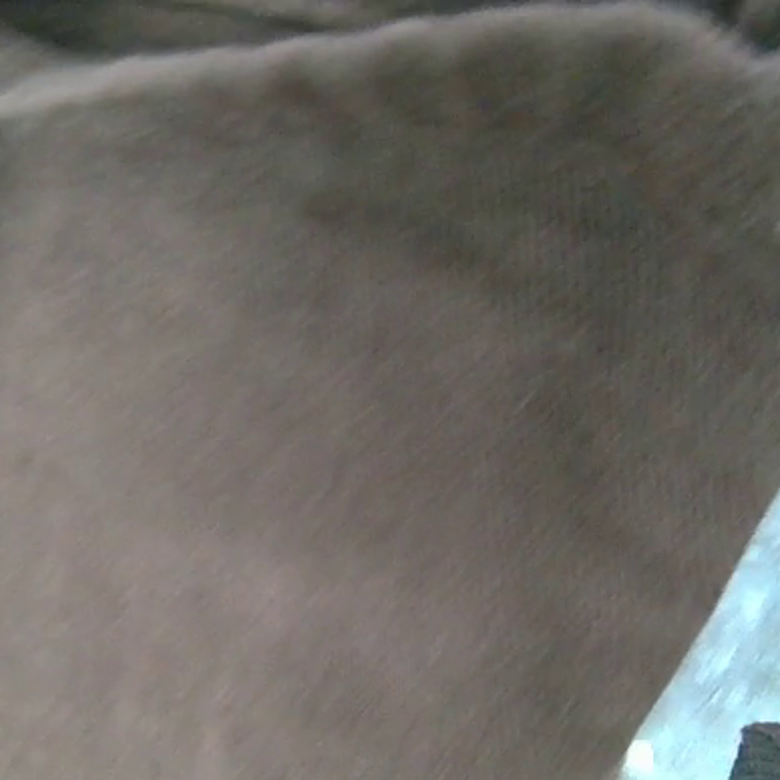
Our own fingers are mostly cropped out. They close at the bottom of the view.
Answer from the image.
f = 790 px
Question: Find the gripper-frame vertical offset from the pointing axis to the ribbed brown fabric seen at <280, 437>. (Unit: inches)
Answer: Up: 1.1 inches.

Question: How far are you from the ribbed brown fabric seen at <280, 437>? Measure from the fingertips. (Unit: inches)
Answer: Roughly 1.9 inches.

